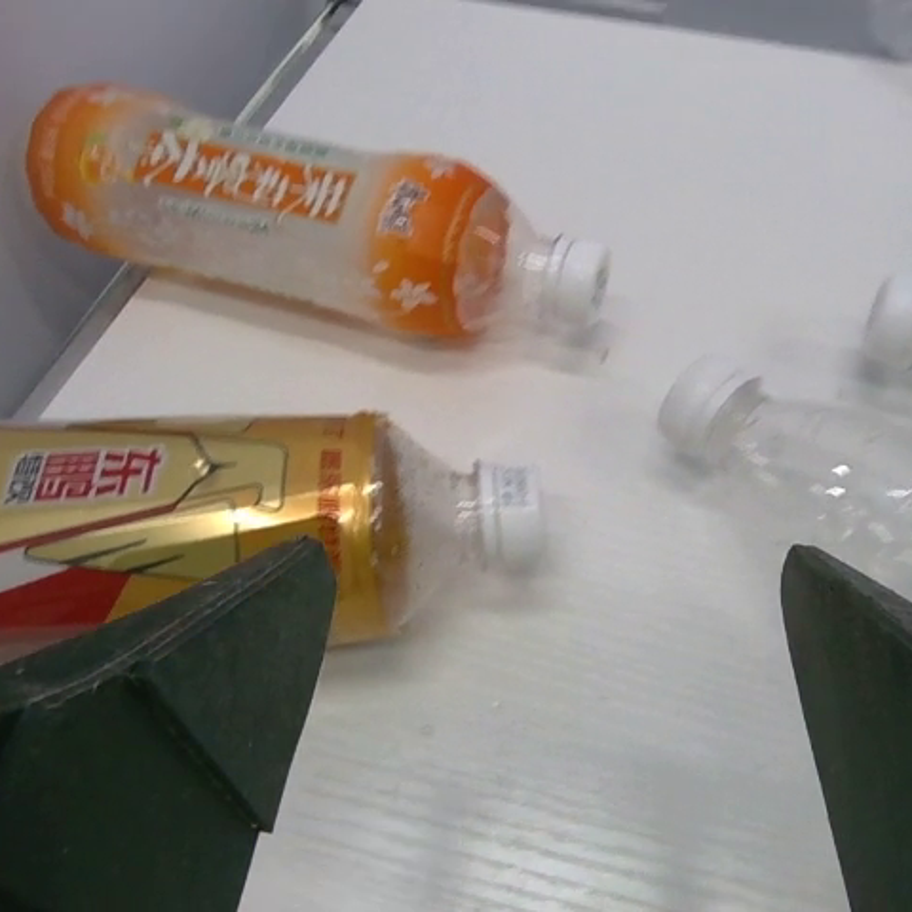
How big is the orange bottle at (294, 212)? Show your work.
Physical span: about 21.7 cm
Opposite edges: (29, 146), (603, 289)
Span in the image = sqrt((603 - 29)^2 + (289 - 146)^2) = 592 px
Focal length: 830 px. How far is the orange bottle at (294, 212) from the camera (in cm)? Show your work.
Distance = focal length * physical span / span in the image = 830 * 21.7 / 592 = 30.4 cm
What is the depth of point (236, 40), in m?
0.428
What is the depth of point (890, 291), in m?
0.281
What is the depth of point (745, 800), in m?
0.229
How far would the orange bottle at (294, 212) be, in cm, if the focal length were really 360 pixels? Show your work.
Distance = focal length * physical span / span in the image = 360 * 21.7 / 592 = 13.2 cm
